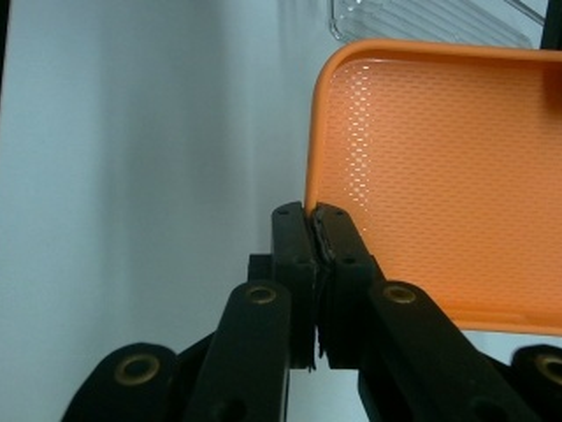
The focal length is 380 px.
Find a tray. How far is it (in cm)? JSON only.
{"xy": [487, 185], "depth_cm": 9.1}
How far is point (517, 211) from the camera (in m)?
0.10
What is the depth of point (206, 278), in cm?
16.3
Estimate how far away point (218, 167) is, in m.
0.17
